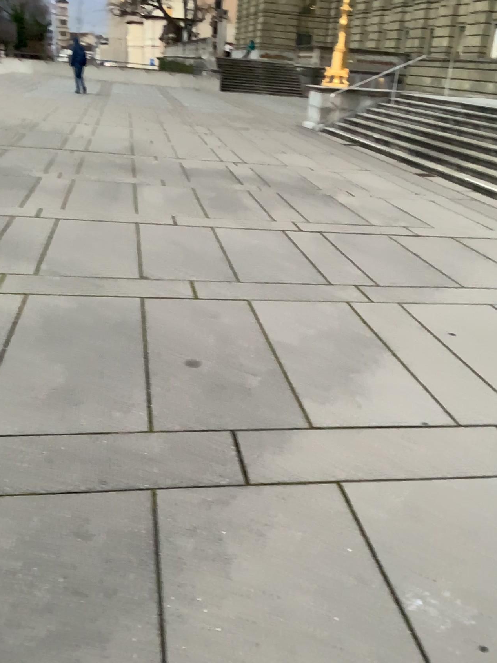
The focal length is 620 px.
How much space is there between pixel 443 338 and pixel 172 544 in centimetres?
255

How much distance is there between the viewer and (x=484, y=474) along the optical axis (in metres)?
2.68

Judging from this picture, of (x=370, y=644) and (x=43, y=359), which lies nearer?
(x=370, y=644)

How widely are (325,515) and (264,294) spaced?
239 cm

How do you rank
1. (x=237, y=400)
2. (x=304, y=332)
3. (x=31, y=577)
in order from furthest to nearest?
(x=304, y=332), (x=237, y=400), (x=31, y=577)

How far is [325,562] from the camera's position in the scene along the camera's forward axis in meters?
2.11

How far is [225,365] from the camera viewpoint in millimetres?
3422

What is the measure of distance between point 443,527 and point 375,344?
166cm

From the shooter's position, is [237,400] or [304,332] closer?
[237,400]

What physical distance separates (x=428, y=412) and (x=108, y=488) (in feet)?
5.39

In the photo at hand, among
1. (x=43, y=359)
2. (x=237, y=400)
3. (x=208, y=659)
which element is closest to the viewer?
(x=208, y=659)

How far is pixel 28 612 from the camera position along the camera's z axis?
1808 millimetres

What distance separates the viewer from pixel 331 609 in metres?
1.92

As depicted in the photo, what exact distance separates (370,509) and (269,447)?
1.74 ft

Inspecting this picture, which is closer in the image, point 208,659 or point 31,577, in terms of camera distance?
point 208,659

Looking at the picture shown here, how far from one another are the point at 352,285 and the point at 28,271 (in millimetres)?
2436

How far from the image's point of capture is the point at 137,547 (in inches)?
82.3

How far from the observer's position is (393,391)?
330cm

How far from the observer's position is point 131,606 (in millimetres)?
1862

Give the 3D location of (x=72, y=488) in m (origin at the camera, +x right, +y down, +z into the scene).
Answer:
(-0.66, 0.59, 2.34)

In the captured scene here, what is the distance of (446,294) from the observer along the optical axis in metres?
4.88

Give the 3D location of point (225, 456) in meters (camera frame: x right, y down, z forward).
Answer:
(-0.10, 0.53, 2.64)

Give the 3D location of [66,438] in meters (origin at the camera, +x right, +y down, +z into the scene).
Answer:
(-0.77, 0.46, 2.65)
